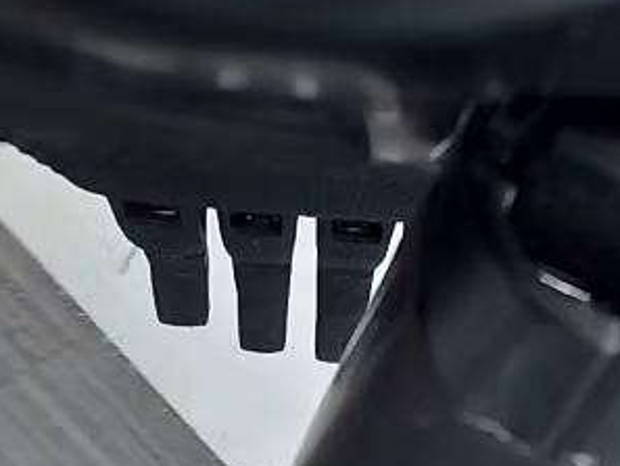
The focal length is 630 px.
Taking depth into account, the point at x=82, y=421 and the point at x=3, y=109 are 69.6 centimetres apart.
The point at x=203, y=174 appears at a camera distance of 7.3 centimetres.
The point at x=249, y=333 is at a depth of 17.9 centimetres.
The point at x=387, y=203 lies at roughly 7.4 centimetres from the camera.
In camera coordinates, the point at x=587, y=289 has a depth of 5.0 centimetres.
